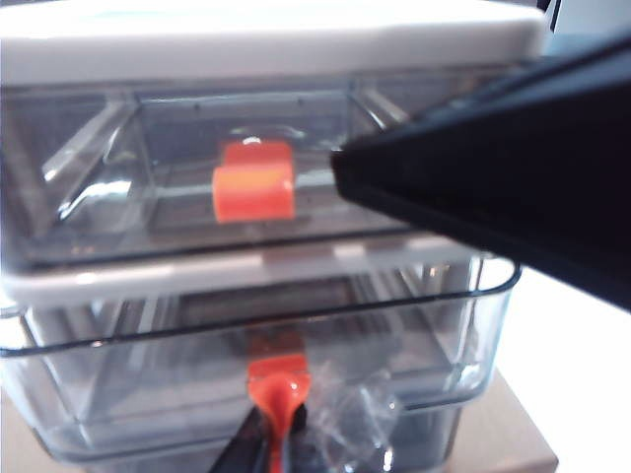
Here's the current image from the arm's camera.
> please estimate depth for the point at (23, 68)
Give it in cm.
Around 8 cm.
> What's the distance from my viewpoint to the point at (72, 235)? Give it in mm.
It's 103 mm away.
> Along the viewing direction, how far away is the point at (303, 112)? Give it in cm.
The depth is 10 cm.
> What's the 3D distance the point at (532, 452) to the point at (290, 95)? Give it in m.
Looks like 0.17 m.
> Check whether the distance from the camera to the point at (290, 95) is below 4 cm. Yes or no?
No
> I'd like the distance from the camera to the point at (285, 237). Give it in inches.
The depth is 4 in.
